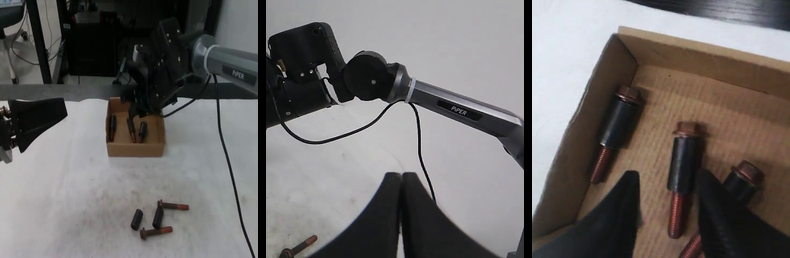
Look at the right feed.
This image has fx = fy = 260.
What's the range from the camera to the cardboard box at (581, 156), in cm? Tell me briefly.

Depth: 18.4 centimetres.

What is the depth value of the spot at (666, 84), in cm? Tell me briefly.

19.0 centimetres.

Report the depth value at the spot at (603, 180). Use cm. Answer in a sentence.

It's about 19.7 centimetres away.

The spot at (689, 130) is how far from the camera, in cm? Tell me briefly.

About 17.2 centimetres.

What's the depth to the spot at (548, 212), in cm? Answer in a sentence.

It's roughly 17.7 centimetres from the lens.

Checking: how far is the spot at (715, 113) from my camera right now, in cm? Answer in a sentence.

Its depth is about 17.6 centimetres.

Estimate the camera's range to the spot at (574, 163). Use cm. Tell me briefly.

Maybe 18.2 centimetres.

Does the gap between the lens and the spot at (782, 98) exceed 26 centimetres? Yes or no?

No

